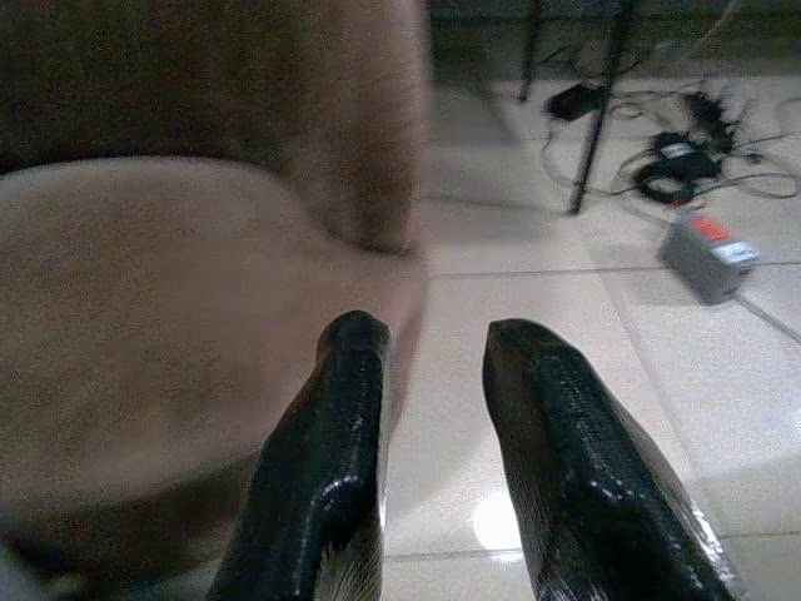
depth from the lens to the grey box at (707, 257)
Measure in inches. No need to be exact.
about 39 in
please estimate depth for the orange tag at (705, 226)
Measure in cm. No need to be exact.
about 101 cm
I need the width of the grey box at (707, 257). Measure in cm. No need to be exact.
about 17 cm
